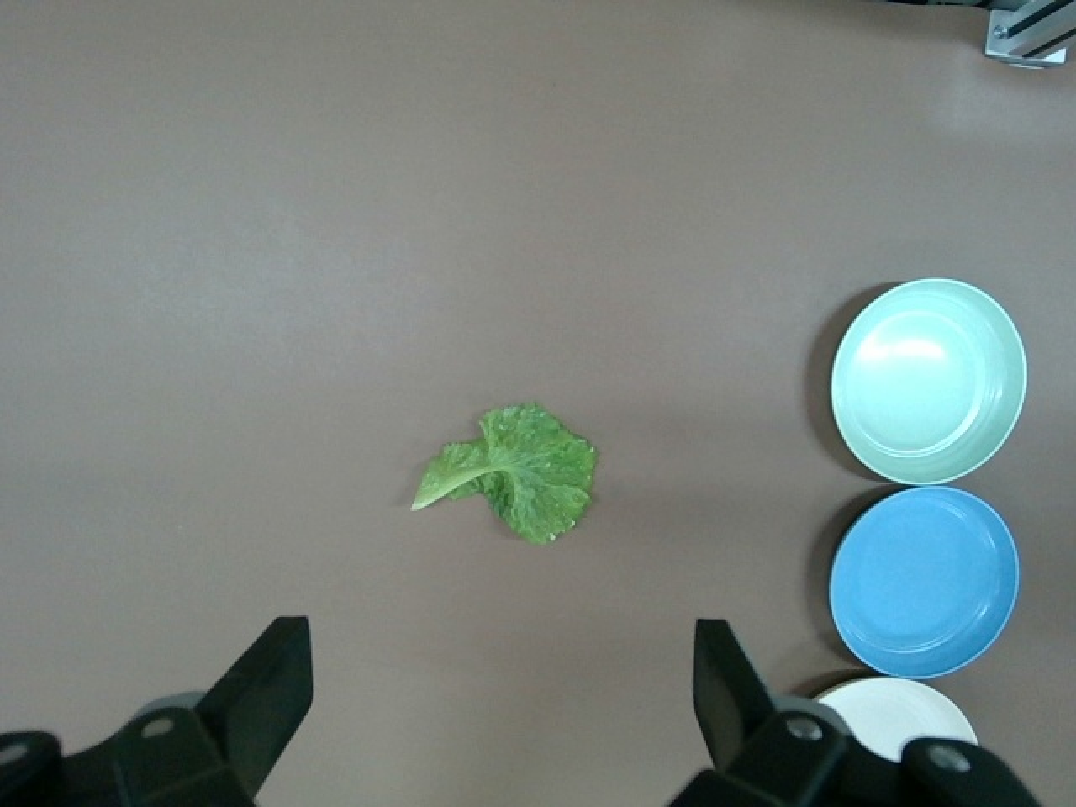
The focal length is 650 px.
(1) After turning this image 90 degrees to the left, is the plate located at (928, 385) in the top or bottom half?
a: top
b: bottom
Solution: a
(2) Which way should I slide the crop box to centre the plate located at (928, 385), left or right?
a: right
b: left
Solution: a
